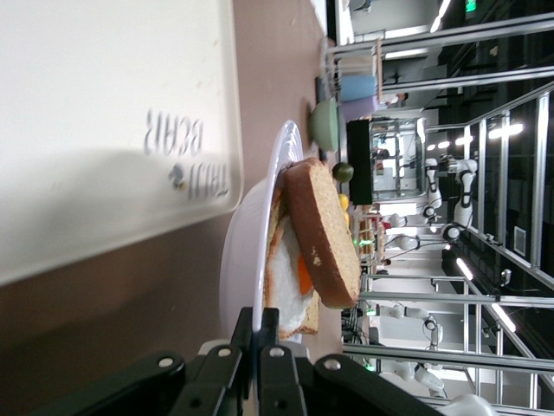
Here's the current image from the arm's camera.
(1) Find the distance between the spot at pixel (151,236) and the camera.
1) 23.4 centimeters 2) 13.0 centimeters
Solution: 1) 23.4 centimeters
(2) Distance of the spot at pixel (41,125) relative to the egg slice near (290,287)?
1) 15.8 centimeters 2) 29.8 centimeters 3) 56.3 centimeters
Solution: 1) 15.8 centimeters
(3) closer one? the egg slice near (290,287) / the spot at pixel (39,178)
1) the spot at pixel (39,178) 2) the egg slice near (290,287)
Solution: 1) the spot at pixel (39,178)
